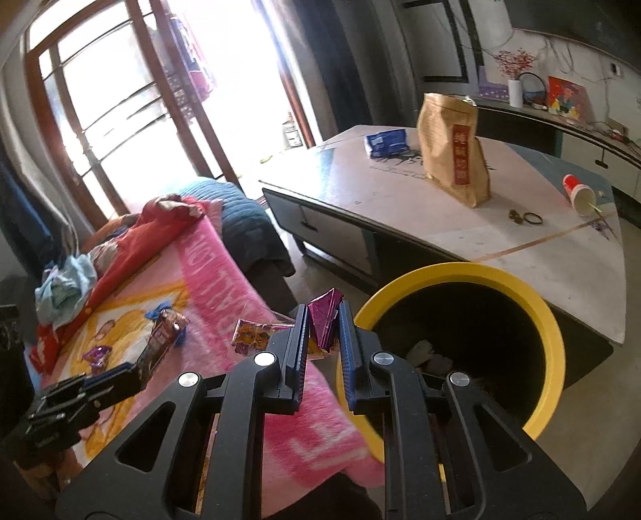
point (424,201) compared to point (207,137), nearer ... point (424,201)
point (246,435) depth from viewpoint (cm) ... 4.7
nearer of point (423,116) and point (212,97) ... point (423,116)
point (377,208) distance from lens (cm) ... 60.9
